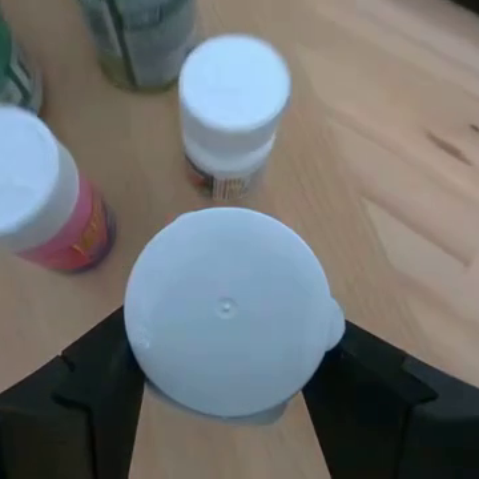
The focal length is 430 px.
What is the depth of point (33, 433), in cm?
4.3
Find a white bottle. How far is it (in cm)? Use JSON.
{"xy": [234, 73], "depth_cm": 12.9}
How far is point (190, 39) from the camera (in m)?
0.186
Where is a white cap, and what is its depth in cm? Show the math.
Location: (234, 323)
Edges: (147, 245), (308, 379)
Size in pixels = √((308 − 147)² + (379 − 245)²) = 209 px
Actual size ≈ 3.8 cm
Distance = focal length × actual size / size in pixels = 430 × 3.8 / 209 = 7.8 cm
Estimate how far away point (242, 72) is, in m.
0.129
